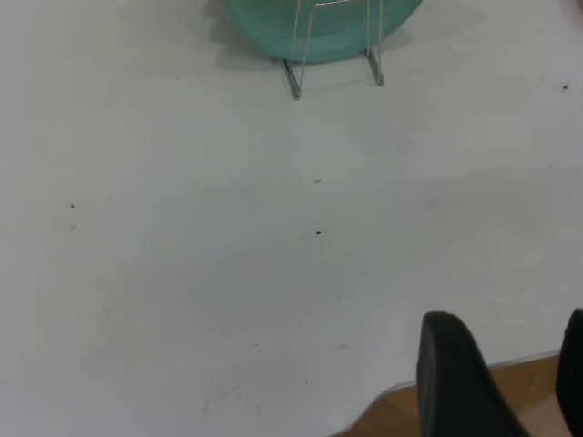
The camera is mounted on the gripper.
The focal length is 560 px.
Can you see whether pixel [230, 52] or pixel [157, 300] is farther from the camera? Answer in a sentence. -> Of the pair pixel [230, 52] and pixel [157, 300], the one farther out is pixel [230, 52].
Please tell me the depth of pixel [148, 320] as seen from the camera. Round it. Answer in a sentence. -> The camera sees pixel [148, 320] at a depth of 17 in.
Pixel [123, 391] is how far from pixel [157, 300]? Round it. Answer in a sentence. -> The segment joining pixel [157, 300] and pixel [123, 391] has a length of 3 in.
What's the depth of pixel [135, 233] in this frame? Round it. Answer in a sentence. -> Pixel [135, 233] is at a depth of 19 in.
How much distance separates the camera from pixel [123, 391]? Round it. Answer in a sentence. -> Looking through the camera, pixel [123, 391] is about 16 in away.
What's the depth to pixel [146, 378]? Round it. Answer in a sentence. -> Pixel [146, 378] sits 16 in from the camera.
